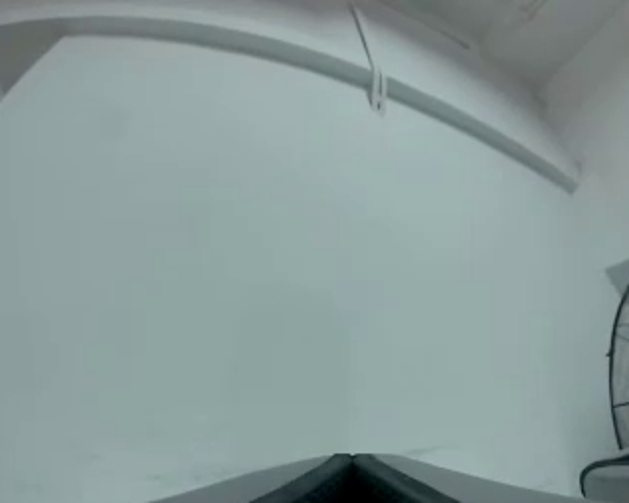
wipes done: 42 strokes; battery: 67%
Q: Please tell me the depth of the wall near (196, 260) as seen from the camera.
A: 490 mm
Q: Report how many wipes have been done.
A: 42 strokes have been done.
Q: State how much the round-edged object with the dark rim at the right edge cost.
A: The photo can't show what it cost, so I can't tell.
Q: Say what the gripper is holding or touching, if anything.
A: nothing that can be seen
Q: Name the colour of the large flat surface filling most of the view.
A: pale greyish white
